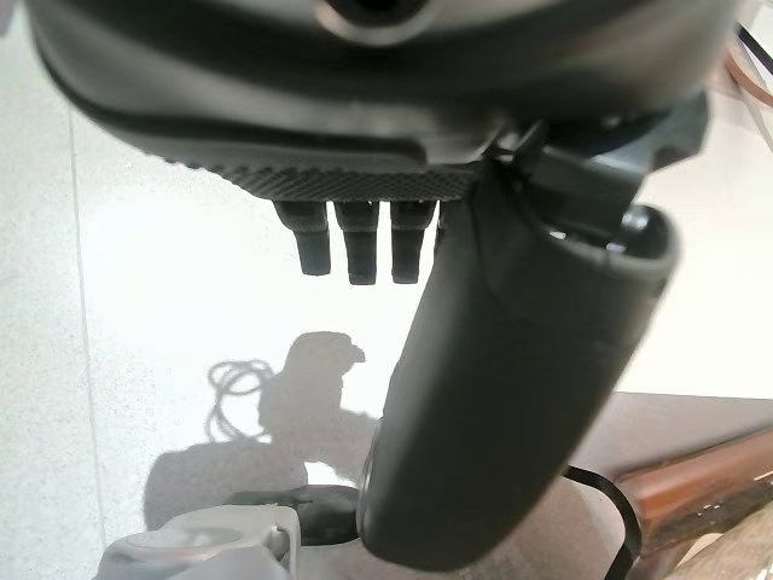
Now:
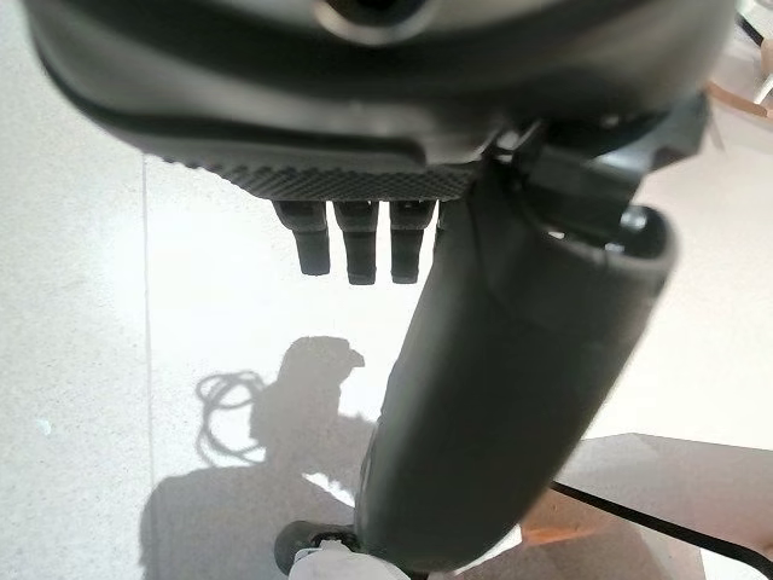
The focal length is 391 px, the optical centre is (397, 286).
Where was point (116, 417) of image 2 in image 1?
[57, 405]
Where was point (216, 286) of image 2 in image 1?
[153, 275]
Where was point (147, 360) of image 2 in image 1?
[86, 350]
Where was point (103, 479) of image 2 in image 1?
[47, 464]
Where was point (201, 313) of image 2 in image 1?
[138, 302]
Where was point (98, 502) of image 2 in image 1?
[43, 485]
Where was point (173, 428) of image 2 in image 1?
[115, 413]
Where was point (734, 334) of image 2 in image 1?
[676, 297]
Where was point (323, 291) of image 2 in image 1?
[262, 275]
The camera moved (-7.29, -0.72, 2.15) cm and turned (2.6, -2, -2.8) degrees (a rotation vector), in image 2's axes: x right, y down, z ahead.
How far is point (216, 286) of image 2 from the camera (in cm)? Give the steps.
Same point in image 1: (153, 275)
Lens distortion: small
Without the rotation = (153, 275) rotated by (-2.6, 2, 2.8) degrees = (172, 281)
Disparity in x = 172 - 216 = -44 px
Pixels from centre = 172 - 397 = -225 px
Depth = (focal length * move right - pixels from centre * move ahead) / disparity = (391 * (-7.29) - (-225) * 2.15) / (-44) = (-2850.39 - (-483.75)) / (-44) = -2366.64 / (-44) = 53.8 cm
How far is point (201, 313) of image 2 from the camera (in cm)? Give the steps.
Same point in image 1: (138, 302)
Lens distortion: small
Without the rotation = (138, 302) rotated by (-2.6, 2, 2.8) degrees = (156, 307)
Disparity in x = 156 - 201 = -45 px
Pixels from centre = 156 - 397 = -241 px
Depth = (focal length * move right - pixels from centre * move ahead) / disparity = (391 * (-7.29) - (-241) * 2.15) / (-45) = (-2850.39 - (-518.15)) / (-45) = -2332.24 / (-45) = 51.8 cm
